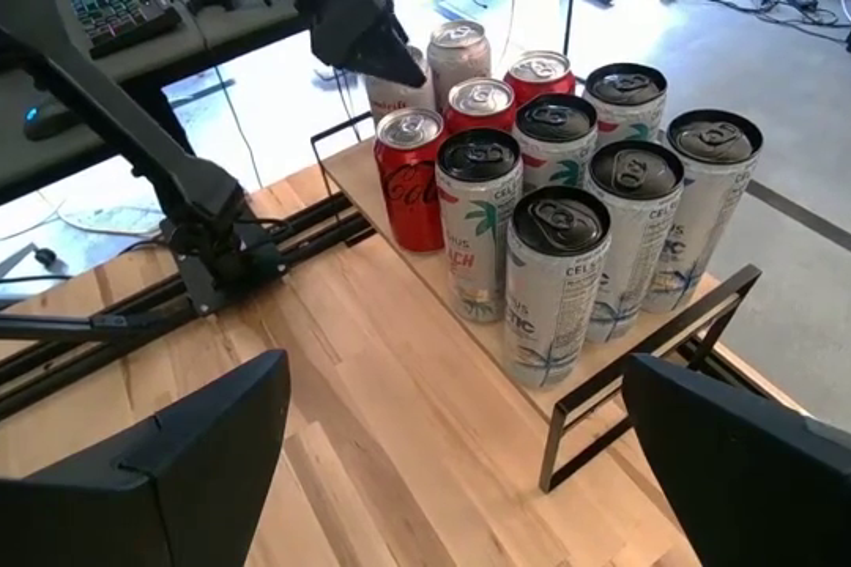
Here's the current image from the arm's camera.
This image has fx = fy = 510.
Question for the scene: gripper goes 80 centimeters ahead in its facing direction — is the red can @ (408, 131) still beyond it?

no

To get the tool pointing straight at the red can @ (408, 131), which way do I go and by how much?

left 2.1 centimeters / up 2.6 centimeters

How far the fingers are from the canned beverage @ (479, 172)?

~23.1 centimeters

